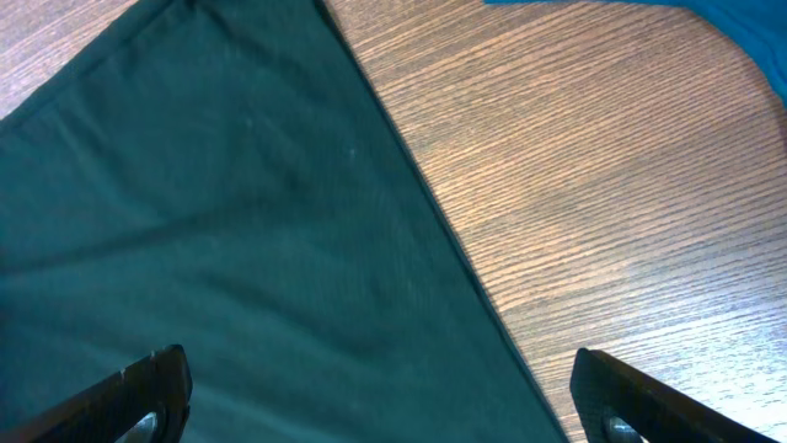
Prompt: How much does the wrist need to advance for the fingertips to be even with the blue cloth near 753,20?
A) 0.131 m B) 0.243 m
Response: A

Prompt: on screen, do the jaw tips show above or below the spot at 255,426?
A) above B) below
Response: A

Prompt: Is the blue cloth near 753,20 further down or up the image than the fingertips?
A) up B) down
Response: A

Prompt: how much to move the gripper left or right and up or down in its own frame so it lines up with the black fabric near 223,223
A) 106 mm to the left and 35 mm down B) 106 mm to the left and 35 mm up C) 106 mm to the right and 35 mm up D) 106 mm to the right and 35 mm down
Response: A

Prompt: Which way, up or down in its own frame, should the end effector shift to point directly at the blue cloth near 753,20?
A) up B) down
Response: A

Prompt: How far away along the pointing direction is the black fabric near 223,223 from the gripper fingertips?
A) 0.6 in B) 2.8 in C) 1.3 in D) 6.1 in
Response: D

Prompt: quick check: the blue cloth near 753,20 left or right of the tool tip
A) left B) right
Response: B

